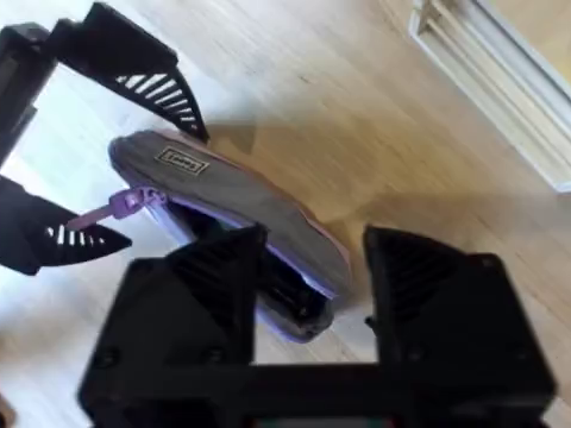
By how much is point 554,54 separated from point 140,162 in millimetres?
311

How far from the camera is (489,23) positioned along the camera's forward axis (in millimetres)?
318

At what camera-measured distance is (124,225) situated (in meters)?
0.417

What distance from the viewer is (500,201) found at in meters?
0.353

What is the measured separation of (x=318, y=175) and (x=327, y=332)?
137 millimetres

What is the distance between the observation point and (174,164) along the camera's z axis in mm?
344

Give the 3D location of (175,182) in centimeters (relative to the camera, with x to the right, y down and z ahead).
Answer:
(-8.2, -2.4, 32.9)

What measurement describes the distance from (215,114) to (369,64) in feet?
0.478

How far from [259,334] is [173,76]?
0.740 feet

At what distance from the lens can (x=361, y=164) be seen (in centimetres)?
37.6

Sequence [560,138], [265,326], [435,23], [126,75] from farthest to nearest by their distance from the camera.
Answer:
[265,326] → [435,23] → [560,138] → [126,75]

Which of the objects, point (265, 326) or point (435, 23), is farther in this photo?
point (265, 326)

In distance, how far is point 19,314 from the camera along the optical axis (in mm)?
435

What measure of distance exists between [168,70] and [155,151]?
0.088 metres

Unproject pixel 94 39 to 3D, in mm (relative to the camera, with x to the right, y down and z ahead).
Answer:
(-108, -99, 251)

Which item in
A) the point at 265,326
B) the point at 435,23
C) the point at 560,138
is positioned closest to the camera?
the point at 560,138

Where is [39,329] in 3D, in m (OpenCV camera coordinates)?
(-0.233, 0.111, 0.430)

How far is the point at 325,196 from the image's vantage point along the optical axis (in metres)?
0.381

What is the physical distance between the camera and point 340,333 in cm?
37.3

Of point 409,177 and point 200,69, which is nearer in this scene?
point 409,177

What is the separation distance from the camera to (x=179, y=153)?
35.6 cm

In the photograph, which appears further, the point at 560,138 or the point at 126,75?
the point at 560,138

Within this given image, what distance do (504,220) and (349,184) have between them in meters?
0.133
